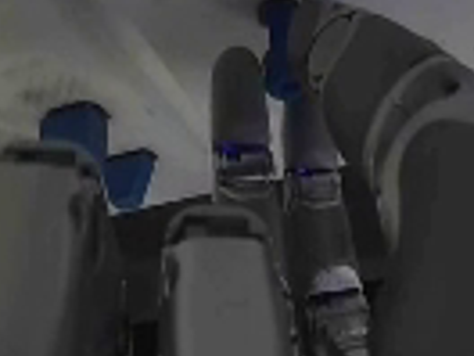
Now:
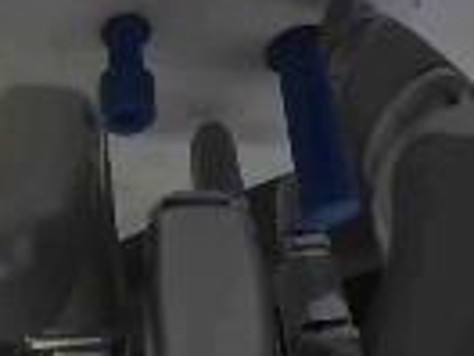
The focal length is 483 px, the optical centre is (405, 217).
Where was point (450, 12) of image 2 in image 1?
out of view
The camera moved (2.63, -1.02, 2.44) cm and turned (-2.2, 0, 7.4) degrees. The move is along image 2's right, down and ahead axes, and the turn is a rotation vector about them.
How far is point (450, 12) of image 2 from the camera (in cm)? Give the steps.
Same point in image 1: out of view, so can't triangulate
Depth ≈ 16.2 cm
